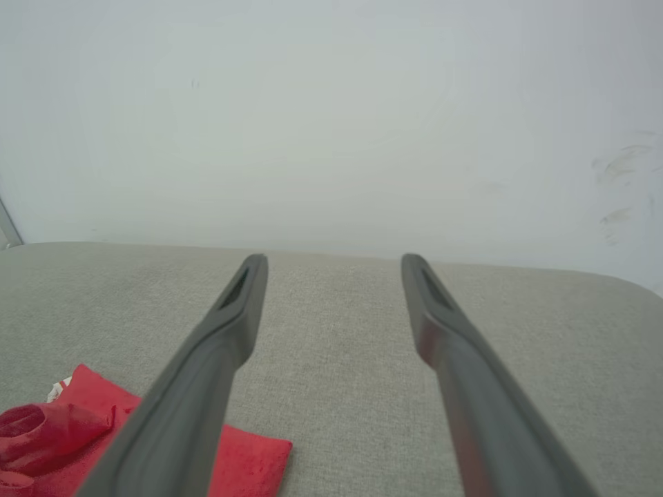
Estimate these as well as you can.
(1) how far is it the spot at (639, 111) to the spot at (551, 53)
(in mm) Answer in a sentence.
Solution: The actual distance between the spot at (639, 111) and the spot at (551, 53) is close to 169 millimeters.
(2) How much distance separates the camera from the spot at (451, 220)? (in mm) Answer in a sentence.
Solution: Measured from the camera, the spot at (451, 220) is 650 millimeters away.
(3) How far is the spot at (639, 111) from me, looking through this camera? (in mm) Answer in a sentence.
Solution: Relative to the camera, the spot at (639, 111) sits at a depth of 507 millimeters.
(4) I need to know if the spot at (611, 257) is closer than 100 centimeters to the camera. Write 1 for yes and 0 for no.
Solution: 1
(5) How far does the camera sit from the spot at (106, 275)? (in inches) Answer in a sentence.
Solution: The spot at (106, 275) is at a depth of 19.2 inches.
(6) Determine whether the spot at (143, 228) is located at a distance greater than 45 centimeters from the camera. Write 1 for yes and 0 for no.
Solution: 1
